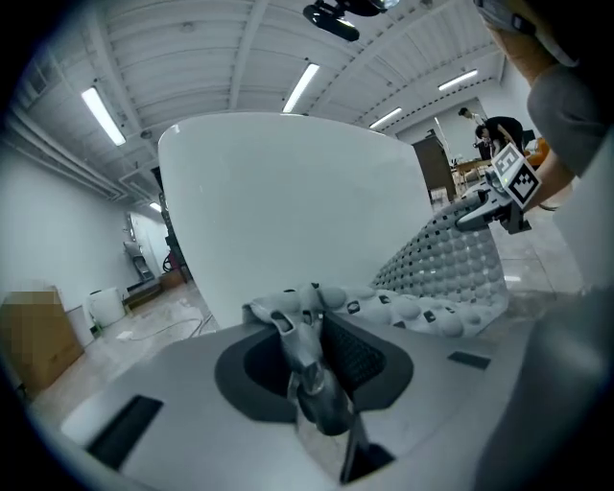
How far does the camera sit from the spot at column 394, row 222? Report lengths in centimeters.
54.0 cm.
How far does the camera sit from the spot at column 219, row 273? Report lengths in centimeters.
23.3 cm.
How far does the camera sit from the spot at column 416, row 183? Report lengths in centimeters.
71.5 cm.
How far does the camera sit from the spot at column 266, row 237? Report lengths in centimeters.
27.6 cm.
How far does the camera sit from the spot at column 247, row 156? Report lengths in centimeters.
25.9 cm.
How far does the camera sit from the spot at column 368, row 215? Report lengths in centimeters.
44.6 cm.
